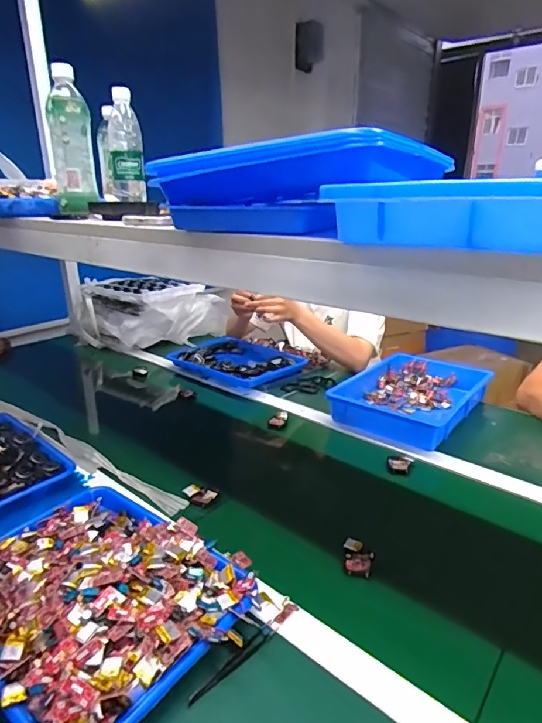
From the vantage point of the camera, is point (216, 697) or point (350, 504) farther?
point (350, 504)

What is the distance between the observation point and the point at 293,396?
1.106 m

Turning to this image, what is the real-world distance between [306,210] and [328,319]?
0.903 meters

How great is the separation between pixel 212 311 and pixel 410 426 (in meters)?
0.847

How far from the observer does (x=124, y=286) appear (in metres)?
1.447

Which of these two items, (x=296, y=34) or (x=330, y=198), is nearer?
(x=330, y=198)

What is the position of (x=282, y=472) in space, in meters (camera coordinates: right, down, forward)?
(0.034, 0.329, 1.387)

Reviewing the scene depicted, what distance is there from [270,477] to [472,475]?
739 mm

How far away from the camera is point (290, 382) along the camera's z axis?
112.3 centimetres

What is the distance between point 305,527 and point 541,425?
70.3 cm

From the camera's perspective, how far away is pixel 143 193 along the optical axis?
0.898 m

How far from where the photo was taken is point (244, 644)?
1.606 ft

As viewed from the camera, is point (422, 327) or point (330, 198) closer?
point (330, 198)

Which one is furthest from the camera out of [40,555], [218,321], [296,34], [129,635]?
[296,34]

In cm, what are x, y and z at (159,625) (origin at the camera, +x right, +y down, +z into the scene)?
(-10.8, 25.5, 45.3)

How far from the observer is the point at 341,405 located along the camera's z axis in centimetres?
92.6

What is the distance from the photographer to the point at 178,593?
0.505 m

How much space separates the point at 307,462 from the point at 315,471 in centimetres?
3.3

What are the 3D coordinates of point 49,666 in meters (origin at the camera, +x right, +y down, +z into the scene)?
(-0.201, 0.276, 0.423)

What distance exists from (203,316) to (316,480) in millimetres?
608

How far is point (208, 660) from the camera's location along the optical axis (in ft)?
1.519

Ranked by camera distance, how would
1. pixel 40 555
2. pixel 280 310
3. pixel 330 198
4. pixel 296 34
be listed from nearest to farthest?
pixel 330 198 < pixel 40 555 < pixel 280 310 < pixel 296 34

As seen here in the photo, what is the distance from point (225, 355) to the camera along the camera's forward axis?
1.277m
